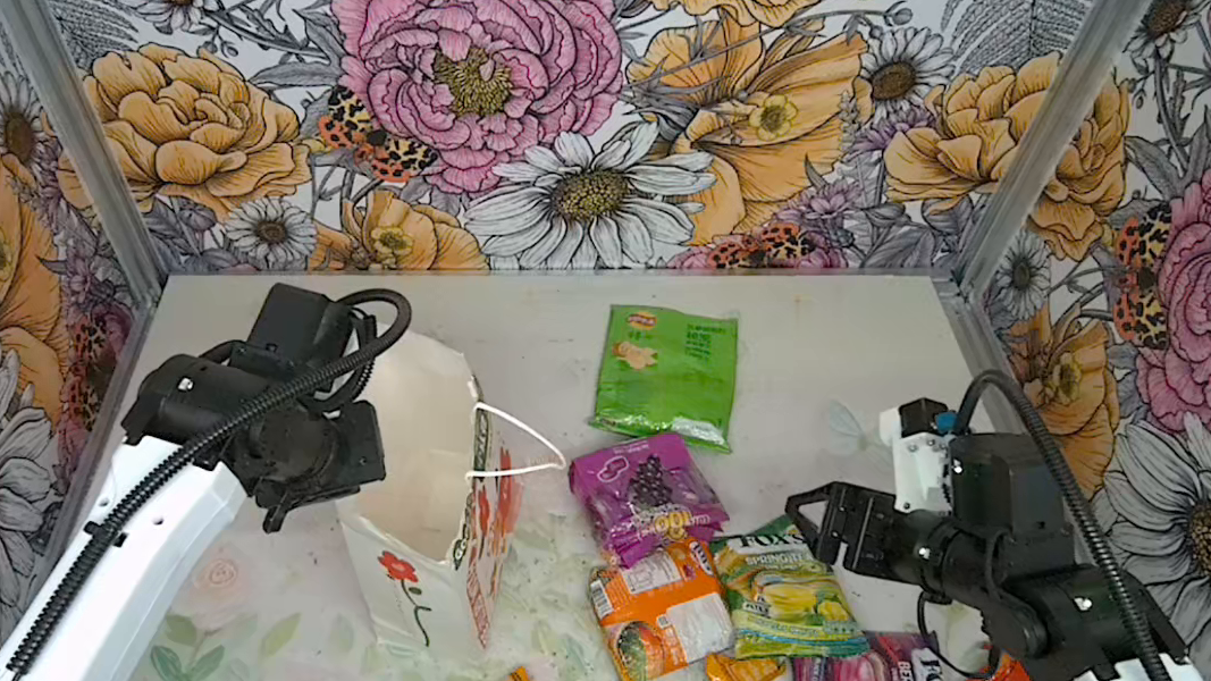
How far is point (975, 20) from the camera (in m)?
0.99
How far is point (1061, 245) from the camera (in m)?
1.09
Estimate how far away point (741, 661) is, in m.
0.86
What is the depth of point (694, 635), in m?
0.88
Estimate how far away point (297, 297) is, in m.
0.57
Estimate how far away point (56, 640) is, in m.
0.42
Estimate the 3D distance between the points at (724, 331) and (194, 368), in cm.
79.4
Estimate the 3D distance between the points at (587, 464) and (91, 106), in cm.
73.3
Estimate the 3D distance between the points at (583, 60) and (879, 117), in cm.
38.5
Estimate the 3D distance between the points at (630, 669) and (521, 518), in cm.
20.9
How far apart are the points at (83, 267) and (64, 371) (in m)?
0.14
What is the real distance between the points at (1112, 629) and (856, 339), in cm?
70.3
